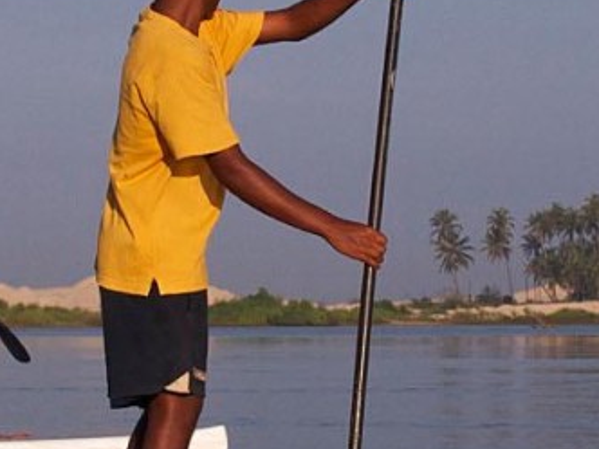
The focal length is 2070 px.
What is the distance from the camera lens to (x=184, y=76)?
5.81m

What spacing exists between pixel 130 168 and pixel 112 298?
1.24ft

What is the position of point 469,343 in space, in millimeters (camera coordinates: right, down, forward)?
(4789, 3346, 58335)

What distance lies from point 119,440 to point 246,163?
7.72 meters

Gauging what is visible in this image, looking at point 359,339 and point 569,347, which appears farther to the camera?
point 569,347

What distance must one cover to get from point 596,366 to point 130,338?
28783mm

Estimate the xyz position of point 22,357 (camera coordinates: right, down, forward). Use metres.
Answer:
(-1.78, 0.86, 13.25)

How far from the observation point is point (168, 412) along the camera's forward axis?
596 centimetres

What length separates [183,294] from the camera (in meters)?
5.91

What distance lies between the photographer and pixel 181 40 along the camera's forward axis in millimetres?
5906

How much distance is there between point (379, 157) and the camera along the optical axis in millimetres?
6102

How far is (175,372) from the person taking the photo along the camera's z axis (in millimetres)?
5905

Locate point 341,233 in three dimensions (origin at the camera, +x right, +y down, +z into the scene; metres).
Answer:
(0.12, 0.02, 5.72)

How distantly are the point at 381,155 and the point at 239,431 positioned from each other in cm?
1026

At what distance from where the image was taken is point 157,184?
19.4 ft

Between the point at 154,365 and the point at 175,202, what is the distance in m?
0.47

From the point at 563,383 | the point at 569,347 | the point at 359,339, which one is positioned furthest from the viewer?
the point at 569,347

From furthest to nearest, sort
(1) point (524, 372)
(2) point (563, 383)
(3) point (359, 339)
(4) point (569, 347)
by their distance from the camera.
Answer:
(4) point (569, 347)
(1) point (524, 372)
(2) point (563, 383)
(3) point (359, 339)

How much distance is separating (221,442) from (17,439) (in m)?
1.30

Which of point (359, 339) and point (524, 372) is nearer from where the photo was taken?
point (359, 339)

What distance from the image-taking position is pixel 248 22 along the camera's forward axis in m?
6.43

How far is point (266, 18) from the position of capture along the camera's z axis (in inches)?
256
